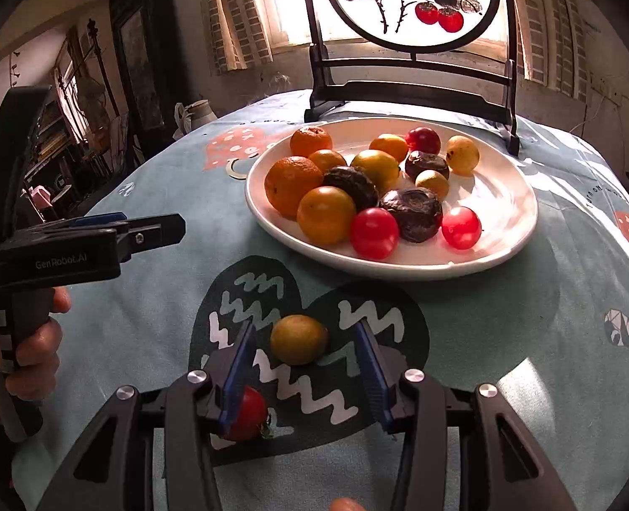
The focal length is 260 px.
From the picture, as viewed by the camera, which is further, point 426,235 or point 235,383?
point 426,235

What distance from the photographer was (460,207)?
15.0 centimetres

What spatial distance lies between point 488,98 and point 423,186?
0.94 meters

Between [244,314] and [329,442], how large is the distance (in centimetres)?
9.4

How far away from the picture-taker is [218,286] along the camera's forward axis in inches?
6.90

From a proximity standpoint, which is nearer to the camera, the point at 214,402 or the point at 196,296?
the point at 214,402

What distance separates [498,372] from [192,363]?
0.576ft

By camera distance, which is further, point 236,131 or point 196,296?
point 236,131

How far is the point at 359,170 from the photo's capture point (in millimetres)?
168

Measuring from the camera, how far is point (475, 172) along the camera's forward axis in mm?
222

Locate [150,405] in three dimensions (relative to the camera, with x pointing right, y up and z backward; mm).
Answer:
(-53, -48, -61)

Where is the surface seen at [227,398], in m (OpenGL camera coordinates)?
(-0.027, -0.045, -0.069)

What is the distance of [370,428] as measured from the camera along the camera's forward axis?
10.0 cm

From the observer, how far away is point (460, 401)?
6.7 cm

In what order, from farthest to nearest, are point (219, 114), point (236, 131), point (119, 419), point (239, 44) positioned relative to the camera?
point (219, 114)
point (239, 44)
point (236, 131)
point (119, 419)

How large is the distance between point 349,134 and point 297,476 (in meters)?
0.32

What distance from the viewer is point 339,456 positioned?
9.2 cm

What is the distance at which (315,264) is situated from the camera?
0.17 meters

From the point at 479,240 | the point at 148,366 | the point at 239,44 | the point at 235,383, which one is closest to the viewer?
the point at 235,383

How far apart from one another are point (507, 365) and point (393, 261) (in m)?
0.10

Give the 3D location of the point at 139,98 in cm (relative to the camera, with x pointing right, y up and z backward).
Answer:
(-113.7, 104.8, -117.0)

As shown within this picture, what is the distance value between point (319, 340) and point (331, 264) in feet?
0.13

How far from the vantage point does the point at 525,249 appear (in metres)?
0.15
